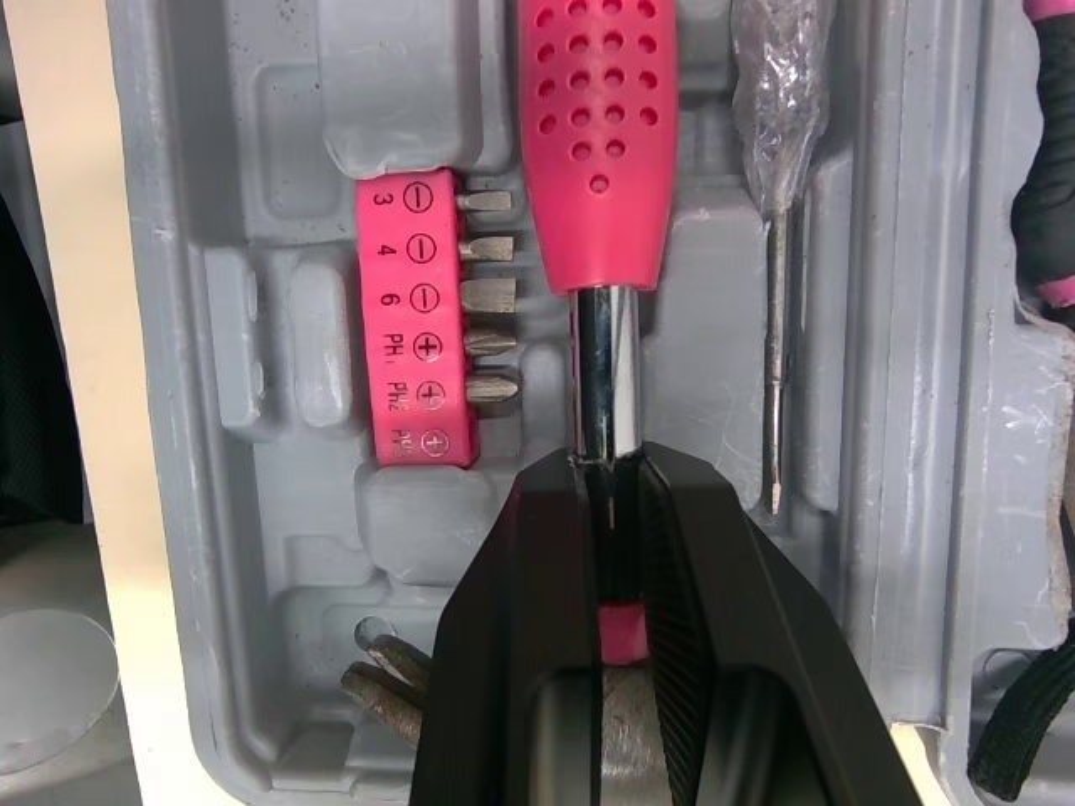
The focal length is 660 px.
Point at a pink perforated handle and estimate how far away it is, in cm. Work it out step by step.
Location: (598, 93)
Edge pixels: (523, 146), (676, 146)
Size in pixels = 676 - 523 = 153 px
Real size ≈ 2.2 cm
Distance = focal length * real size / size in pixels = 660 * 2.2 / 153 = 9.5 cm
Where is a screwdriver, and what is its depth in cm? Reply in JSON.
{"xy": [778, 34], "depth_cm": 9.6}
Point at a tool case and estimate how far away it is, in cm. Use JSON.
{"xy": [931, 385], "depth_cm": 10.0}
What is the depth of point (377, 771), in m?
0.119
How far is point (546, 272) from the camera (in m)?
0.100
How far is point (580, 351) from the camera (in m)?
0.097
